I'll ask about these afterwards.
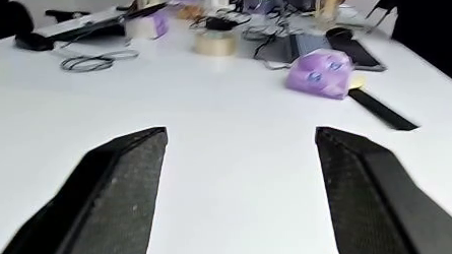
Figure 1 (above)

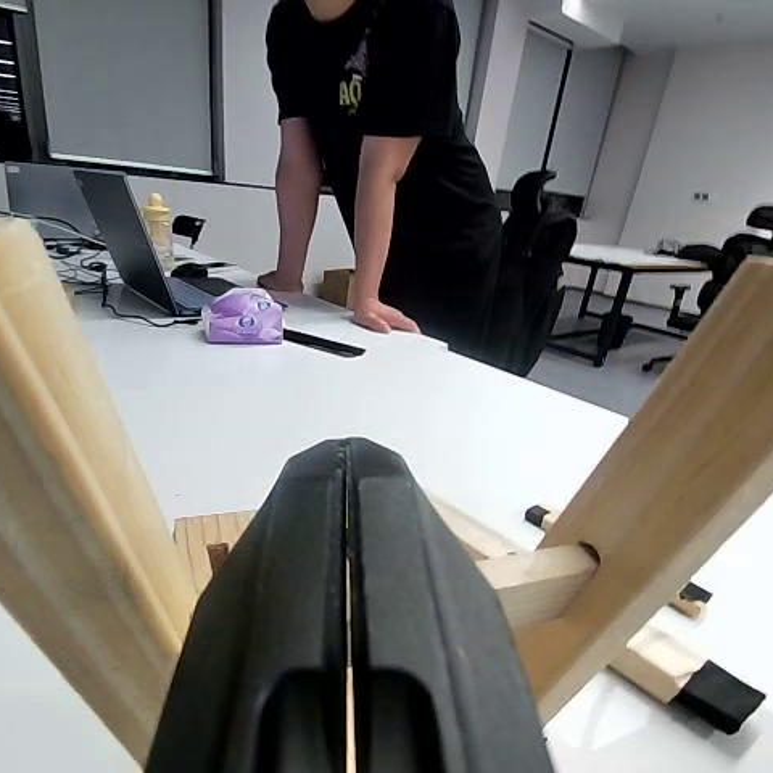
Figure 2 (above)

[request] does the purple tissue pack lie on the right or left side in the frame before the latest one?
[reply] right
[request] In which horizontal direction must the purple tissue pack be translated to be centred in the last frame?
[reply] right
